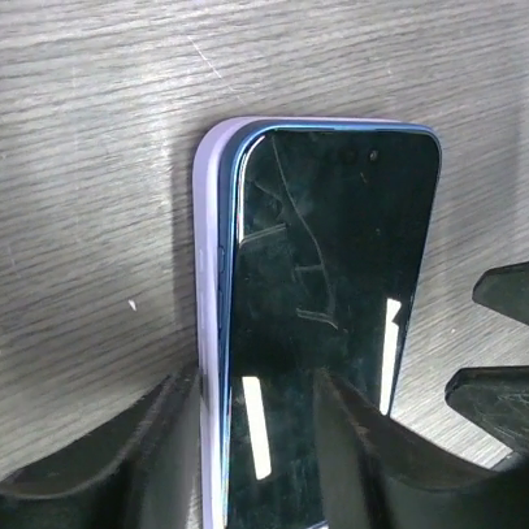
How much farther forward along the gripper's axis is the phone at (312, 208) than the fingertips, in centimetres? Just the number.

2.5

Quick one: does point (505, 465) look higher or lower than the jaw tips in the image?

lower

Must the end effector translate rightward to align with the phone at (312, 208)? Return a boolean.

true

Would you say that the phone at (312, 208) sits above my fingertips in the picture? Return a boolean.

true

